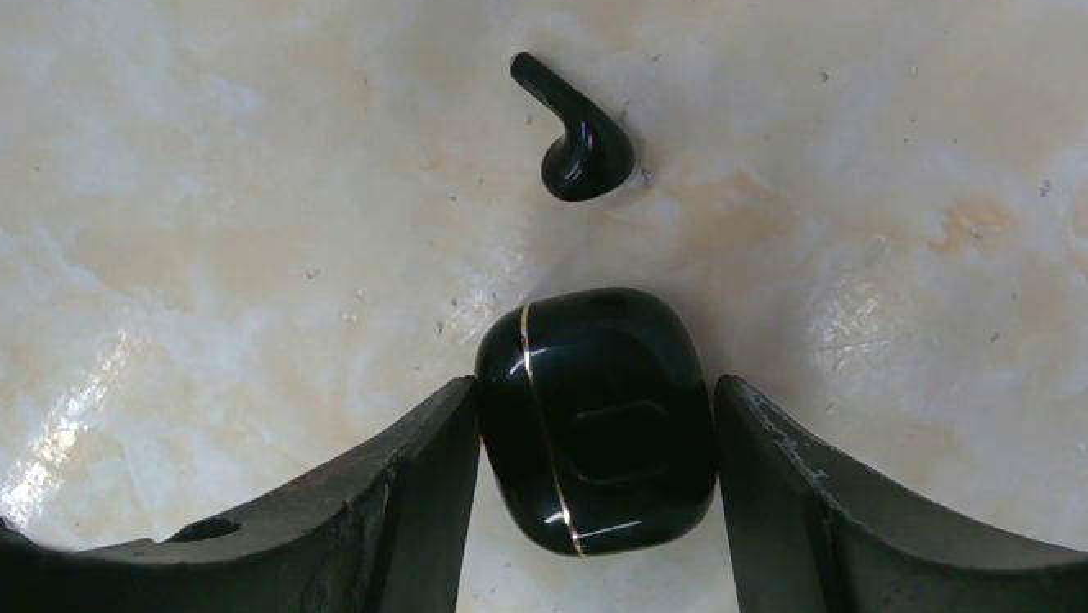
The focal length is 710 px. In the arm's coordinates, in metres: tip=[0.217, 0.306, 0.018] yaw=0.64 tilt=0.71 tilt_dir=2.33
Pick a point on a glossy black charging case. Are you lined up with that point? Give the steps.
Glossy black charging case: at (589, 376)
Where the gripper would land, going straight down: (597, 392)
Gap right in the picture ~ 0.000 m
Gap up in the picture ~ 0.008 m
Picture right, in the arm's axes = (cos(yaw), sin(yaw)) = (cos(0.64), sin(0.64)) = (0.802, 0.597)
Picture up, in the arm's axes = (-sin(yaw), cos(yaw)) = (-0.597, 0.802)
Move = gap right * picture right + gap up * picture up = 0.000 * (0.802, 0.597) + 0.008 * (-0.597, 0.802) = (-0.005, 0.006) m
New position = tip + move = (0.217, 0.306) + (-0.005, 0.006) = (0.212, 0.312) m
Distance to move = sqrt((-0.005)**2 + 0.006**2) = 0.008 m
Lined up (within 0.02 m)? 0.008 < 0.02, so yes
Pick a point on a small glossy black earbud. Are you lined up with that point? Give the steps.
Small glossy black earbud: at (589, 159)
Where the gripper would land, going straight down: (597, 392)
Gap right in the picture ~ -0.001 m
Gap up in the picture ~ 0.048 m
Picture right, in the arm's axes = (cos(yaw), sin(yaw)) = (cos(0.64), sin(0.64)) = (0.802, 0.597)
Picture up, in the arm's axes = (-sin(yaw), cos(yaw)) = (-0.597, 0.802)
Move = gap right * picture right + gap up * picture up = -0.001 * (0.802, 0.597) + 0.048 * (-0.597, 0.802) = (-0.029, 0.038) m
New position = tip + move = (0.217, 0.306) + (-0.029, 0.038) = (0.188, 0.344) m
Distance to move = sqrt((-0.029)**2 + 0.038**2) = 0.048 m
Lined up (within 0.02 m)? 0.048 >= 0.02, so no
